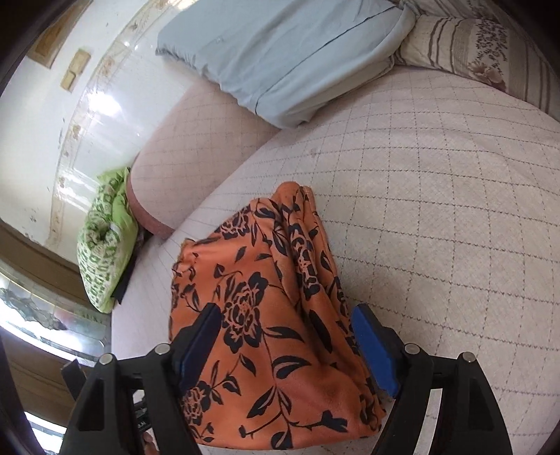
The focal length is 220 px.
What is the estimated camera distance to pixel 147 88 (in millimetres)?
464

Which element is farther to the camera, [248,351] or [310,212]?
[310,212]

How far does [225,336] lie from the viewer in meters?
0.177

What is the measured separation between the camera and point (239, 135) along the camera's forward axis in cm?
40.6

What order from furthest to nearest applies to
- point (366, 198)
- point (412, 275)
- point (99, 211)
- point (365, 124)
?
1. point (99, 211)
2. point (365, 124)
3. point (366, 198)
4. point (412, 275)

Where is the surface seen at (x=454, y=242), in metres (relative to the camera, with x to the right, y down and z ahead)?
(0.132, -0.003, 0.128)

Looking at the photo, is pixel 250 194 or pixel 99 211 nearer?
pixel 250 194

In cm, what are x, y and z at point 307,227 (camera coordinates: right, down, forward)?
(2.2, -1.8, 20.5)

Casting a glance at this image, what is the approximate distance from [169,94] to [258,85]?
51.8 centimetres

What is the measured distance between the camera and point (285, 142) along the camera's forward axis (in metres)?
0.352

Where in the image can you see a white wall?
[63, 116]

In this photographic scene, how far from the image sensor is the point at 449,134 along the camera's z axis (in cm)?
15.3

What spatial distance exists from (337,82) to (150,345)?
0.580 metres

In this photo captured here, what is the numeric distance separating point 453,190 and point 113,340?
106.1 cm

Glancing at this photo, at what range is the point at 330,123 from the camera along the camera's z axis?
0.289 m

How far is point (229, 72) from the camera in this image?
0.244m

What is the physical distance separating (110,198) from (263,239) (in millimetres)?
659

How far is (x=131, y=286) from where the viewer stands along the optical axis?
0.591 meters
